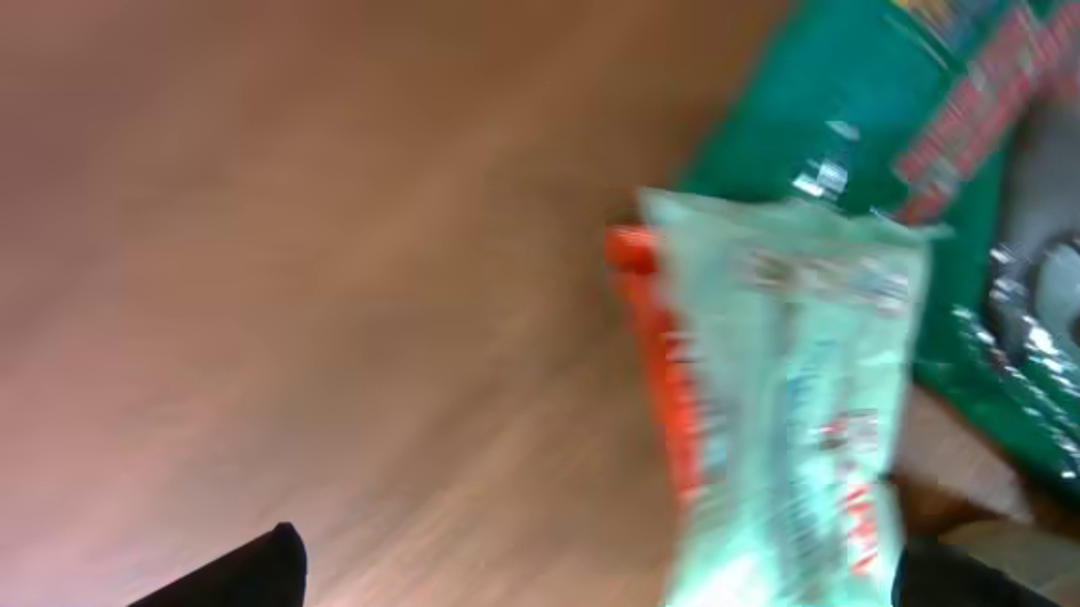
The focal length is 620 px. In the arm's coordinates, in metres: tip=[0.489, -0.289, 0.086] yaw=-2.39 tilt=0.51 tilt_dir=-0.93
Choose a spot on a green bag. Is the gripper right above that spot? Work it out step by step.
Green bag: at (1060, 246)
Spot straight below the gripper: (581, 475)
Gap right in the image ≈ 0.151 m
Gap up in the image ≈ 0.072 m
Image right, in the arm's axes = (cos(yaw), sin(yaw)) = (cos(-2.39), sin(-2.39)) = (-0.731, -0.683)
Image up, in the arm's axes = (-sin(yaw), cos(yaw)) = (0.683, -0.731)
Move = gap right * image right + gap up * image up = 0.151 * (-0.731, -0.683) + 0.072 * (0.683, -0.731) = (-0.061, -0.156) m
Target = tip + move = (0.489, -0.289) + (-0.061, -0.156) = (0.428, -0.445) m
Length of the move = sqrt((-0.061)^2 + (-0.156)^2) = 0.168 m
Lined up (within 0.02 m)? 0.168 >= 0.02, so no
